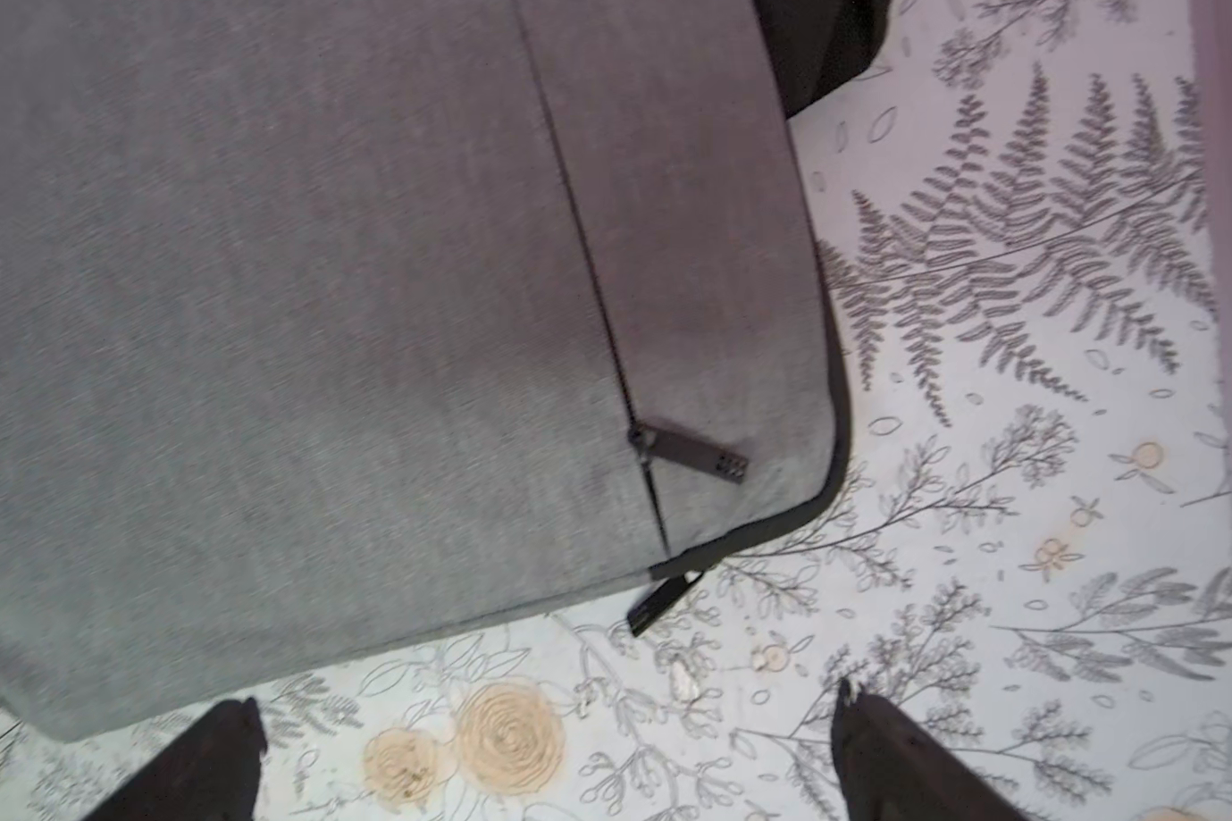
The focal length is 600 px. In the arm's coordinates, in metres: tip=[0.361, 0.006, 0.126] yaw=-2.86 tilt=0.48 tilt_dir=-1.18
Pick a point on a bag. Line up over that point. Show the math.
Bag: at (308, 179)
Where the gripper would land: (566, 576)
Gap right in the picture ≈ -0.074 m
Gap up in the picture ≈ 0.111 m
Picture right, in the arm's axes = (cos(yaw), sin(yaw)) = (cos(-2.86), sin(-2.86)) = (-0.961, -0.278)
Picture up, in the arm's axes = (-sin(yaw), cos(yaw)) = (0.278, -0.961)
Move = gap right * picture right + gap up * picture up = -0.074 * (-0.961, -0.278) + 0.111 * (0.278, -0.961) = (0.102, -0.086) m
New position = tip + move = (0.361, 0.006) + (0.102, -0.086) = (0.463, -0.080) m
Length of the move = sqrt(0.102^2 + (-0.086)^2) = 0.133 m
Lined up before the move (within 0.02 m)? 0.133 >= 0.02, so no
